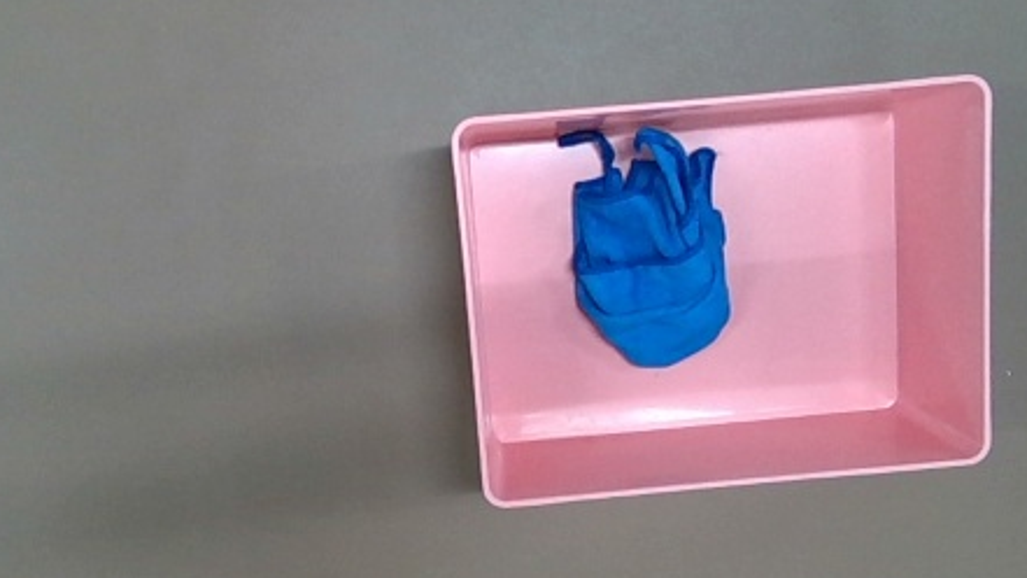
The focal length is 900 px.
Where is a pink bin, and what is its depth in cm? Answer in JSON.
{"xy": [846, 367], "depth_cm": 65.3}
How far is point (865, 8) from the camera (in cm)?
61.2
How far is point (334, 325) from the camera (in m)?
0.65
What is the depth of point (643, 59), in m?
0.62
